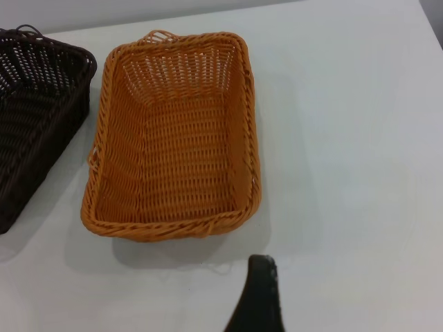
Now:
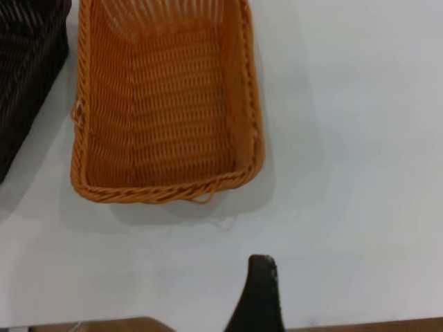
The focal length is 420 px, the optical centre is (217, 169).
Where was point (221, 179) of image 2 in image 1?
[219, 217]
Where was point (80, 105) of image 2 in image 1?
[96, 151]
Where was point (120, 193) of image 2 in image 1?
[124, 227]
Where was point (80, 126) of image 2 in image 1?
[94, 169]
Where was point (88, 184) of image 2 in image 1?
[96, 219]
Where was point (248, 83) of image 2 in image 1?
[249, 136]
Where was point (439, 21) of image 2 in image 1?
[422, 96]
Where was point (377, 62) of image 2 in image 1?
[366, 129]
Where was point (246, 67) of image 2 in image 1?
[247, 123]
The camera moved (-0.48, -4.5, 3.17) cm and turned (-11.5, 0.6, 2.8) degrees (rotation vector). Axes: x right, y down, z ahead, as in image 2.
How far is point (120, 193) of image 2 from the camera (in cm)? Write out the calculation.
In image 1: (124, 227)
Lens distortion: small
With the camera's turn undone = (124, 227) rotated by (11.5, -0.6, -2.8) degrees = (121, 147)
Shift in y = 147 - 193 = -46 px
Pixels from centre = 147 - 169 = -22 px
Depth = (focal length * move down - pixels from centre * move ahead) / shift = (420 * (-4.5) - (-22) * 3.17) / (-46) = (-1890 - (-69.74)) / (-46) = -1820.26 / (-46) = 39.6 cm
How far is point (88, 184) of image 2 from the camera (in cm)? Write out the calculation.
In image 1: (96, 219)
Lens distortion: small
With the camera's turn undone = (96, 219) rotated by (11.5, -0.6, -2.8) degrees = (92, 140)
Shift in y = 140 - 184 = -44 px
Pixels from centre = 140 - 169 = -29 px
Depth = (focal length * move down - pixels from centre * move ahead) / shift = (420 * (-4.5) - (-29) * 3.17) / (-44) = (-1890 - (-91.93)) / (-44) = -1798.07 / (-44) = 40.9 cm
